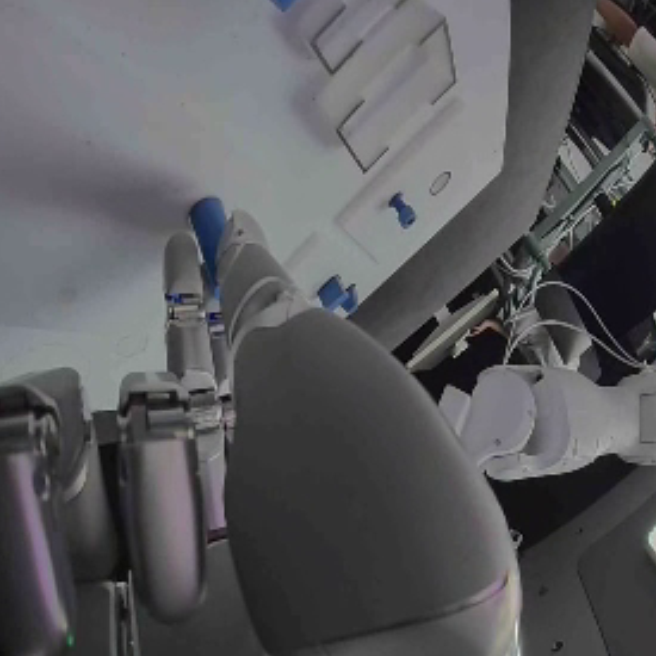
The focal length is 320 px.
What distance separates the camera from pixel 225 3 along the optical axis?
8.6cm

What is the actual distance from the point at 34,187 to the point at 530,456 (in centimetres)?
43.4

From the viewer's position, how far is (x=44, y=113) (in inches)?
2.78

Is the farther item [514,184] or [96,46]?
[514,184]

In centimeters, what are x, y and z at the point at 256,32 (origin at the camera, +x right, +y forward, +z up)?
(-2.5, 10.1, 9.1)

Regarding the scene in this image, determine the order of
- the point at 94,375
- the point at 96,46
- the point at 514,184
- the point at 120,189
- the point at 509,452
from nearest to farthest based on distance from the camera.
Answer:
the point at 96,46 < the point at 120,189 < the point at 94,375 < the point at 509,452 < the point at 514,184

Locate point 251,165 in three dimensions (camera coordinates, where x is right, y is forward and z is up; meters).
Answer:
(-0.037, 0.148, 0.065)

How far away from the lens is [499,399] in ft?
1.03

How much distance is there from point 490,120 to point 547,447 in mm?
284

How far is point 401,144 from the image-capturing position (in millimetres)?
196

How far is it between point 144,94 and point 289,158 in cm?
8.1

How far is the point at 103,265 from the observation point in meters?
0.13

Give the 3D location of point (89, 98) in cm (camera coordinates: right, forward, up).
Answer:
(-7.9, 7.9, 6.4)

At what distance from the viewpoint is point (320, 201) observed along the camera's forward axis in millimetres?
199

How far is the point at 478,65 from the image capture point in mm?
176

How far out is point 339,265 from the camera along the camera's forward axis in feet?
0.89

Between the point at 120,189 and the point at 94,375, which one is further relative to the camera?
the point at 94,375

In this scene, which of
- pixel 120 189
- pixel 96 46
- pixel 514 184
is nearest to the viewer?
pixel 96 46

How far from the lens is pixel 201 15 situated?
3.34 inches

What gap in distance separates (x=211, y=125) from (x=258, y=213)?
60 mm

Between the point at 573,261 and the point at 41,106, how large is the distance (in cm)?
170.0

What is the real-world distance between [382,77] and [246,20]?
65mm

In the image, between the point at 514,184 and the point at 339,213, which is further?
the point at 514,184
